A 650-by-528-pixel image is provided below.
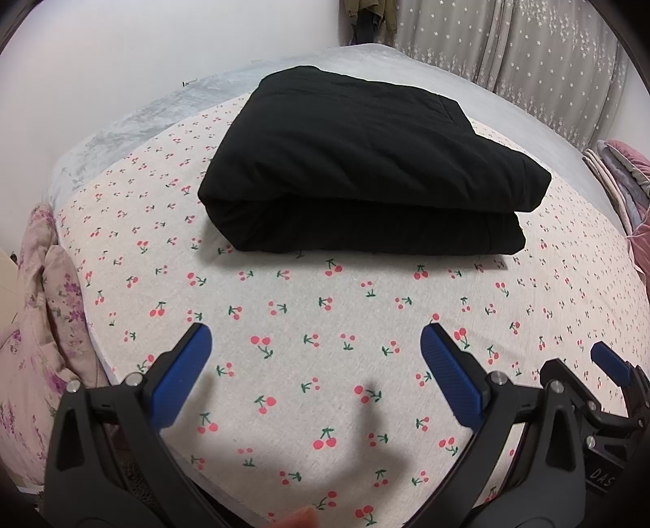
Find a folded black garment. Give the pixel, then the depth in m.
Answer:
[366, 163], 0.134 m

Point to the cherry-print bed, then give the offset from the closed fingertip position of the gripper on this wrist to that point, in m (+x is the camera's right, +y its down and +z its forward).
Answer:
(325, 325), offset (0.007, 0.009, 0.025)

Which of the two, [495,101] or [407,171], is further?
[495,101]

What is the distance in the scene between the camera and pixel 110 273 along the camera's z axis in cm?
17.0

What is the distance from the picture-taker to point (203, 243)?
0.19 meters

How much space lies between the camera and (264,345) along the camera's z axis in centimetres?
14.6

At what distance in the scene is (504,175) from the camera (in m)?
0.14

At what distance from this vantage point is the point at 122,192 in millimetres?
239

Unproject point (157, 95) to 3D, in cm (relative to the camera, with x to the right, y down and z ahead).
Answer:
(-70.9, -72.7, 77.7)

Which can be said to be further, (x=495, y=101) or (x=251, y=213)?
(x=495, y=101)

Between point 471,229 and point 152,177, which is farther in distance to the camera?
point 152,177

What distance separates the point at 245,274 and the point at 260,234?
3.1 cm

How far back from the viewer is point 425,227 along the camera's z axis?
0.546 ft

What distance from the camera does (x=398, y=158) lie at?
134mm

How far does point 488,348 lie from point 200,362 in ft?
0.60

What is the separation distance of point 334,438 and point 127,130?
0.58 m

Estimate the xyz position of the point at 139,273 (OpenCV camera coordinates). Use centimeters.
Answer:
(-14.8, 1.4, 17.3)

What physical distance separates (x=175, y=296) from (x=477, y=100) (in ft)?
3.26

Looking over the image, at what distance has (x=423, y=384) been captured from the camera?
130 mm
